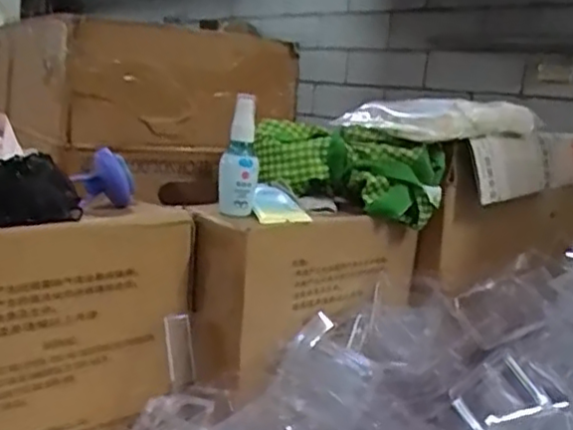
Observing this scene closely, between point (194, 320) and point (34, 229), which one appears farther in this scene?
point (194, 320)

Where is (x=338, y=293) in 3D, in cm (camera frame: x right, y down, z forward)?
(5.7, 8.5, 76.9)

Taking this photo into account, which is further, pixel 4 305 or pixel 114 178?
pixel 114 178

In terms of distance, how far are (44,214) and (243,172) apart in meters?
0.19

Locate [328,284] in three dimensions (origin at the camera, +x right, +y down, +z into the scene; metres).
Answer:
(0.046, 0.074, 0.756)

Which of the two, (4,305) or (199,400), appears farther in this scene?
(199,400)

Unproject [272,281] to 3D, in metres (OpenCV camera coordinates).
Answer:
(-0.014, 0.065, 0.692)

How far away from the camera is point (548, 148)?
3.027ft

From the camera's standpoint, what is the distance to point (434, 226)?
854 millimetres

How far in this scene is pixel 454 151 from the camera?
82.1 cm

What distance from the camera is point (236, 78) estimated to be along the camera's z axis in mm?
1051

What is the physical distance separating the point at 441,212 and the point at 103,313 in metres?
0.41

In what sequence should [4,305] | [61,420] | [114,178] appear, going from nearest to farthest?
1. [4,305]
2. [61,420]
3. [114,178]

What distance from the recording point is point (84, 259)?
61.8cm

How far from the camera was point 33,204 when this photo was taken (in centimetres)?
60.1

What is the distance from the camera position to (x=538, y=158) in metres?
0.91

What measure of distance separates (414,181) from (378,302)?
0.14 m

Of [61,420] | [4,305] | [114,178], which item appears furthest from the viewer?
[114,178]

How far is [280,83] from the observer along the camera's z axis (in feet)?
3.32

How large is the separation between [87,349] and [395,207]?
36.4cm

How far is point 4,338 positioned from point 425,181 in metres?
0.47

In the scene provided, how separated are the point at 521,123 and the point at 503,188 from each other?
9.3 centimetres

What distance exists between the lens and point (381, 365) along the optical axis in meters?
0.69
